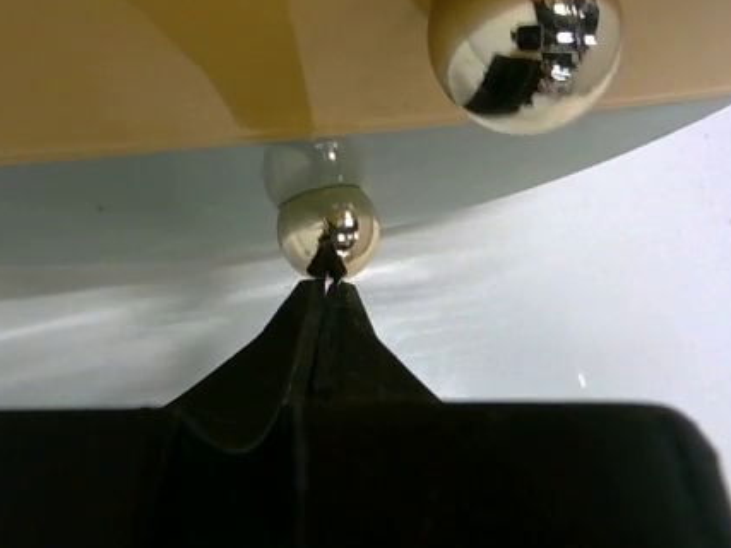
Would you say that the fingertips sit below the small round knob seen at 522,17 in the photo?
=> yes
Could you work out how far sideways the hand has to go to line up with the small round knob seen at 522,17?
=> 2.6 centimeters right
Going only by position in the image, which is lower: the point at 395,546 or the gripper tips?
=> the point at 395,546
